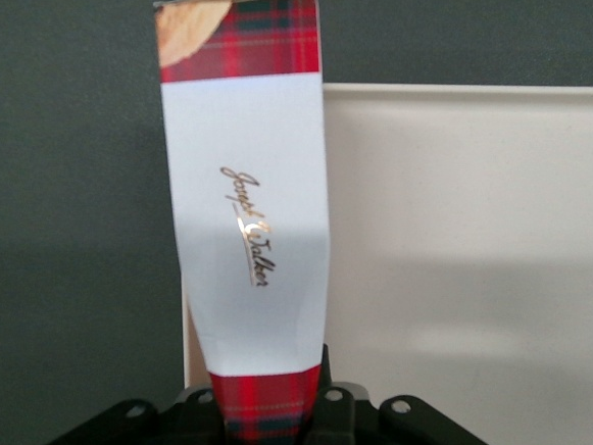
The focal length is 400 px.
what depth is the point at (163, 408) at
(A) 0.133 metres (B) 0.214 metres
B
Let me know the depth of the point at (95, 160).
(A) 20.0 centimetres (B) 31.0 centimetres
A
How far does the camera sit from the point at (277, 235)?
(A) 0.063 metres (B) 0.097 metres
B
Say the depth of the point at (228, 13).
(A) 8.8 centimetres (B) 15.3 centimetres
A
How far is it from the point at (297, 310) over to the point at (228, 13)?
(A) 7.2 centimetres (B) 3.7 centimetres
A
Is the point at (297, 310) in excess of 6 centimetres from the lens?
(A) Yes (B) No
A
